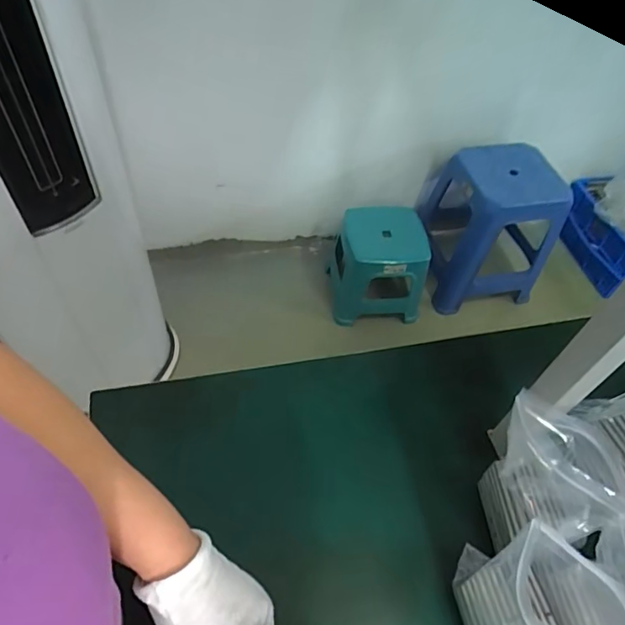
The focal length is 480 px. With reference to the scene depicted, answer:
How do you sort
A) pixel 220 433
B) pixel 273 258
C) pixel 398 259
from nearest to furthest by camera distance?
pixel 220 433 → pixel 398 259 → pixel 273 258

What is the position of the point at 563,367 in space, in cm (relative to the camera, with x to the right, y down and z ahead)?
(21.4, 4.7, 41.3)

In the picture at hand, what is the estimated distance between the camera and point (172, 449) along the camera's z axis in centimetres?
53.0

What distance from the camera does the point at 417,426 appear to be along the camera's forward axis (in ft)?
1.79

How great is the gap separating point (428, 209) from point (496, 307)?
369 millimetres

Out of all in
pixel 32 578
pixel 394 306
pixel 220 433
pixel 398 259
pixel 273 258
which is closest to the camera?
pixel 32 578

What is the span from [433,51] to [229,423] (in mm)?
932

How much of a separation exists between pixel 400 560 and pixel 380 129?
3.821ft

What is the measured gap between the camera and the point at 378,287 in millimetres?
1371

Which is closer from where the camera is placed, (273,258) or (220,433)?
(220,433)

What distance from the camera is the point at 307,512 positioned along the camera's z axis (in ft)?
1.66

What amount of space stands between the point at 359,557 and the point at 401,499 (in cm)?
7.3

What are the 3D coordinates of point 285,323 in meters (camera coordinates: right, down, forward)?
(-0.088, 0.037, 1.562)

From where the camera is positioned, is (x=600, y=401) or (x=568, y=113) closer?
(x=600, y=401)

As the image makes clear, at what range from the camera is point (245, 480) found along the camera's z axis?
1.700 ft

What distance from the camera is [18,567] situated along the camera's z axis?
0.19m

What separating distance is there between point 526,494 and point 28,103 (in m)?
0.90

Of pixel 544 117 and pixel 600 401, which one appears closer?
pixel 600 401

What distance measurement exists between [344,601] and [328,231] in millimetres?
1239

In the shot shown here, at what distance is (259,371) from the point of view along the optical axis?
577mm

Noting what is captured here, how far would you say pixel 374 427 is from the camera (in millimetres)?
548

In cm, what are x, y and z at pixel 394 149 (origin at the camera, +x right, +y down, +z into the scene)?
(24.0, -47.8, 141.8)

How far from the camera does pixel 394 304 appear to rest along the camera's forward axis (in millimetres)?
1424
